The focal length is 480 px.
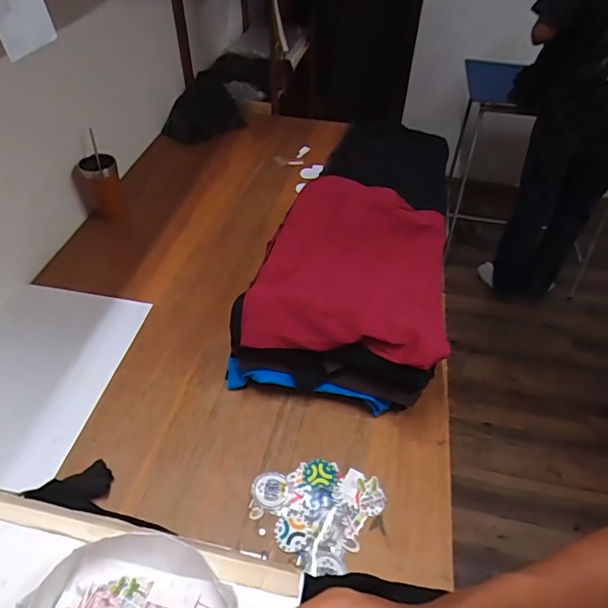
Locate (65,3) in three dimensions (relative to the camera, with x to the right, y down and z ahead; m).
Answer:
(-0.565, -0.710, 1.133)

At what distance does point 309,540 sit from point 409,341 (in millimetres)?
335

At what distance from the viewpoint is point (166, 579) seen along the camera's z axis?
50.7 centimetres

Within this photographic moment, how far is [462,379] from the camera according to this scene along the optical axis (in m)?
1.881

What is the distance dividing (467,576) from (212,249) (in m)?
1.158

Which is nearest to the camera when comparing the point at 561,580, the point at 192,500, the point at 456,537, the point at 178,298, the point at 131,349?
the point at 561,580

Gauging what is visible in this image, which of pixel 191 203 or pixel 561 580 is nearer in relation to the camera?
pixel 561 580

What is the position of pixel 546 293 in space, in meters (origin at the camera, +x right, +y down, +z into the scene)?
(1.165, -0.050, 2.298)

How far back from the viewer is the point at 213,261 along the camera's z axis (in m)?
1.115

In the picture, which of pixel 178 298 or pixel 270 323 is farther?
pixel 178 298

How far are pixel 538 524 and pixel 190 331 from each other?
4.194ft

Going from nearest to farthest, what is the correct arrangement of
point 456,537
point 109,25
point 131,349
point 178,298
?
point 131,349, point 178,298, point 109,25, point 456,537

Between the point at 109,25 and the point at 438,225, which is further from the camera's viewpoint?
the point at 109,25

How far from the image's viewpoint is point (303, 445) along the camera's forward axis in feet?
2.639

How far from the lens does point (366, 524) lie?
28.21 inches

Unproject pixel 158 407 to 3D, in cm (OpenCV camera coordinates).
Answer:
(-25.5, 18.1, 83.8)

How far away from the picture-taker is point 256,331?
796mm

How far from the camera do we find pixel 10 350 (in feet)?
3.117

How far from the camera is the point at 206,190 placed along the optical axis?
4.216ft

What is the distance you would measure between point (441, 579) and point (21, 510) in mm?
557

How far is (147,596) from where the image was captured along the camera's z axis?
0.490 metres

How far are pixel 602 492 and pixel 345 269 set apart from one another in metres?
1.340

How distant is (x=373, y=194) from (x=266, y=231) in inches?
13.43
